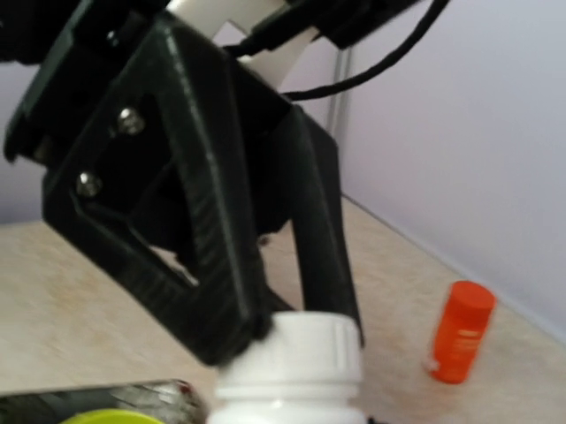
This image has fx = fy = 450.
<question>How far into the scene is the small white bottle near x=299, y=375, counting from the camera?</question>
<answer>About 75 mm</answer>
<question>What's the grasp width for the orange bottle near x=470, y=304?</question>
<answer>About 47 mm</answer>
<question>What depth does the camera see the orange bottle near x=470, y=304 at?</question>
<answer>About 426 mm</answer>
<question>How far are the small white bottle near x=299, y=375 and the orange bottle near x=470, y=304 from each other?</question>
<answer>About 404 mm</answer>
